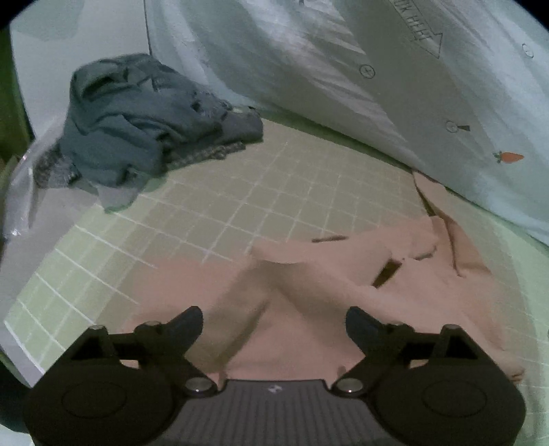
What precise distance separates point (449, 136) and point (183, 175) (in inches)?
18.83

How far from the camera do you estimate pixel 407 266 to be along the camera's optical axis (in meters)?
0.283

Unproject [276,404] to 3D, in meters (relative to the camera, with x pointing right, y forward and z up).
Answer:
(0.001, 0.052, -0.037)

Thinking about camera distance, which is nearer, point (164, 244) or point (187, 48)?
point (164, 244)

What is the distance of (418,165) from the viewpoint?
45.2 centimetres

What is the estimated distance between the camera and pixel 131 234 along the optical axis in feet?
0.931

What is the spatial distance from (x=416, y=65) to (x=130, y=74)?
18.88 inches

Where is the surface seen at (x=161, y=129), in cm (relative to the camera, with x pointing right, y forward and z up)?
(-16.7, 32.4, 17.6)

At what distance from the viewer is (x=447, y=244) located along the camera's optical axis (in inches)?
12.83

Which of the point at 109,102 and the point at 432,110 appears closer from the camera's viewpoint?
the point at 109,102

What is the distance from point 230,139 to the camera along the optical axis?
1.338ft

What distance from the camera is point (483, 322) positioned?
0.249 metres

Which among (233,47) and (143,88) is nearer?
(143,88)

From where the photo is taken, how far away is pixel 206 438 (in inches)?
1.59

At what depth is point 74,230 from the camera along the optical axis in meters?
0.275

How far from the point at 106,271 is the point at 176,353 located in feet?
0.775

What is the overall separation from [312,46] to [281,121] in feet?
0.622

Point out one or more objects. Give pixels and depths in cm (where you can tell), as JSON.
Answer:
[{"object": "pink garment", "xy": [343, 291]}, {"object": "pale carrot-print sheet", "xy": [429, 103], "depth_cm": 33.5}, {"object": "green gridded mat", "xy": [240, 191], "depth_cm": 35.1}]
